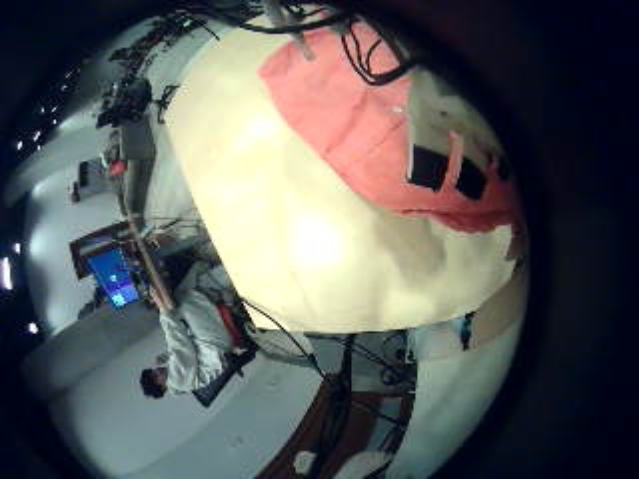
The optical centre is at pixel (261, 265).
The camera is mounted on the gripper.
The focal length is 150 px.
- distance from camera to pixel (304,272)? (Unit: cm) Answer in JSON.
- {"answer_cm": 25.6}
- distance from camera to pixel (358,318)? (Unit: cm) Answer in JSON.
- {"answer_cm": 22.3}
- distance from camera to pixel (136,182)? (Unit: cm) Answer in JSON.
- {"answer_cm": 215.0}
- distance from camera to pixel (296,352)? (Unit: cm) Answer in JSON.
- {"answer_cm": 154.9}
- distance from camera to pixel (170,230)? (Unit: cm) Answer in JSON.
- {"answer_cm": 229.5}
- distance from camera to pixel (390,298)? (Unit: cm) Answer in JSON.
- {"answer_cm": 17.8}
